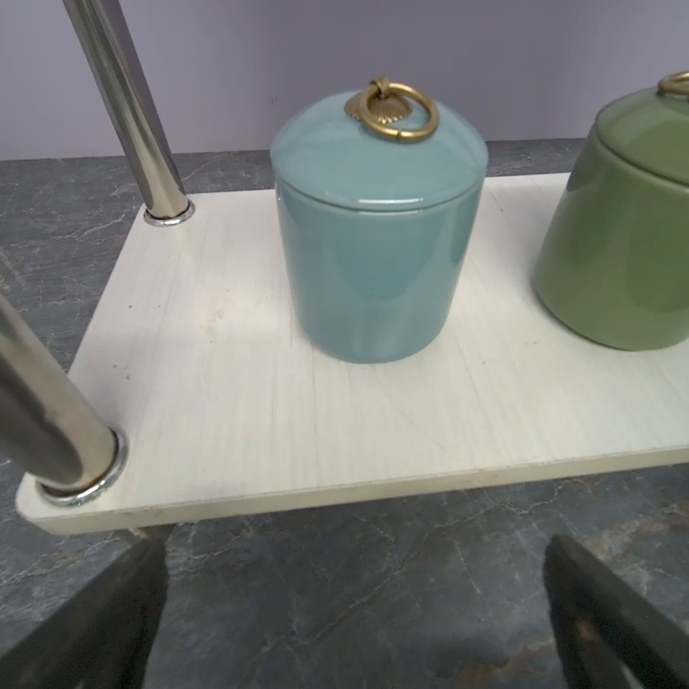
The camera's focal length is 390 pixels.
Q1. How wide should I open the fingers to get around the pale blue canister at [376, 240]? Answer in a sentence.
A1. From the image, the width of the pale blue canister at [376, 240] is estimated at 0.068 m.

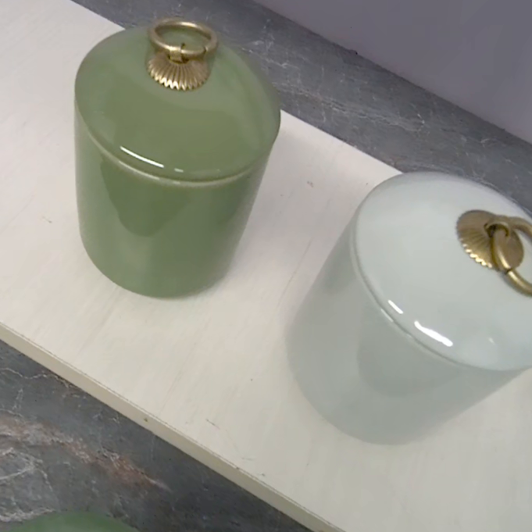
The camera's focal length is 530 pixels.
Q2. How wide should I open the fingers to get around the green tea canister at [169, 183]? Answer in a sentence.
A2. From the image, the width of the green tea canister at [169, 183] is estimated at 0.070 m.

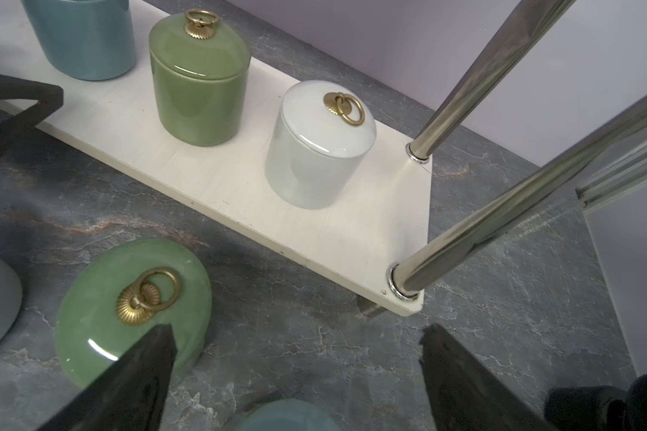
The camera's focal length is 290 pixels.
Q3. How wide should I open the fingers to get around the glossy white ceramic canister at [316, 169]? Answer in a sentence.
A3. From the image, the width of the glossy white ceramic canister at [316, 169] is estimated at 0.067 m.

